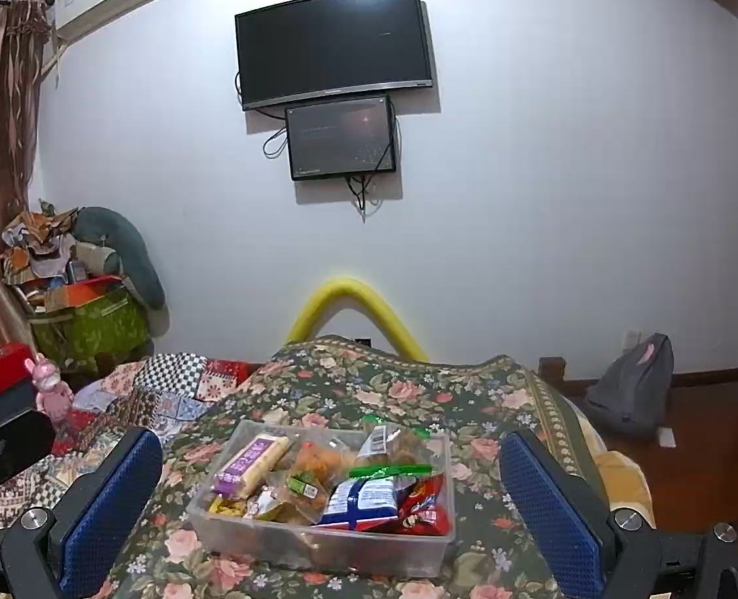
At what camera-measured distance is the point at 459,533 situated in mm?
381

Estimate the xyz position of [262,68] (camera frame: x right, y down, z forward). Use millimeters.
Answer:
(-388, -900, 1341)

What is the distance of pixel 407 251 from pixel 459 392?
917 millimetres

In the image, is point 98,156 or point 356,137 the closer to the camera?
point 356,137

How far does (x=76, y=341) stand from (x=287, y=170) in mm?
1132

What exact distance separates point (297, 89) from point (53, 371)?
4.169 feet

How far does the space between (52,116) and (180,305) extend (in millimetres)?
1380

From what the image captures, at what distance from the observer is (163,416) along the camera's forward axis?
0.981 metres

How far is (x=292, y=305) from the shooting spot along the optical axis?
1.692 m

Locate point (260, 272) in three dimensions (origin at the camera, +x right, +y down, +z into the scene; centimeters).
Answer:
(-45.8, -11.7, 166.7)

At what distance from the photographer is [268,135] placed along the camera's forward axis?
149.4cm

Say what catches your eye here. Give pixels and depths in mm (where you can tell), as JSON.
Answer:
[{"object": "grey backpack", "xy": [634, 384], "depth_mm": 1233}, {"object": "clear plastic bin", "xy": [398, 551]}, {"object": "red pack", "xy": [424, 512], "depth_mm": 336}]

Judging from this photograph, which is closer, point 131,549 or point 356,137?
point 131,549

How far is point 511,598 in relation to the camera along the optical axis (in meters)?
0.292

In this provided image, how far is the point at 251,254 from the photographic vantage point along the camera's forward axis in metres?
1.648

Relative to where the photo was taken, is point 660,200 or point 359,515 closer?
point 359,515

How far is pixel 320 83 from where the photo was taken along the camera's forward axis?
133.8 centimetres

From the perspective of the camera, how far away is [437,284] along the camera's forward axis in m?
1.587
